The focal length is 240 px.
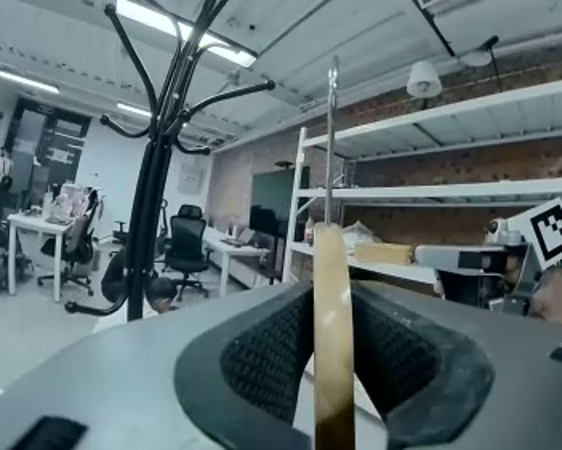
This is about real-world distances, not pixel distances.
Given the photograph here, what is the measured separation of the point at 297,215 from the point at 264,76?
1.94m

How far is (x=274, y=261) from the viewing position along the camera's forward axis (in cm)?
296.2

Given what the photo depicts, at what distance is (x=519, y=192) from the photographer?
716 millimetres

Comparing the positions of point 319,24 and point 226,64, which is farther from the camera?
point 226,64

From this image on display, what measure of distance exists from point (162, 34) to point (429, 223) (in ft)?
10.34

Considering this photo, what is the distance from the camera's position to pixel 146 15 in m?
1.29

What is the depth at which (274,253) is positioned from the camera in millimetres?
2961

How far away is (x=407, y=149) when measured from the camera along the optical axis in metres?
1.70

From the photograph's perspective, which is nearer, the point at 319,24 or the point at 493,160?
the point at 493,160

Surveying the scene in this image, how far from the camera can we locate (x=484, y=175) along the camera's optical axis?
1287 mm

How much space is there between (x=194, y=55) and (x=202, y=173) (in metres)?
5.40

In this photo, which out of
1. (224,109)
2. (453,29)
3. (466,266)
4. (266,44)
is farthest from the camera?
(224,109)

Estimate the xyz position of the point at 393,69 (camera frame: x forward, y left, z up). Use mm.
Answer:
(2010, -1162, 1610)

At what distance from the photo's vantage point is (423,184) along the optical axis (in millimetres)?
1677

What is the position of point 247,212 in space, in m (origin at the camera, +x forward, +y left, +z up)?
(4.124, 0.567, 0.207)

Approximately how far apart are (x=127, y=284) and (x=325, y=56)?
8.449 feet

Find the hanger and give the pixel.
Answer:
(333, 377)

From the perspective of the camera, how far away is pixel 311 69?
2360 mm
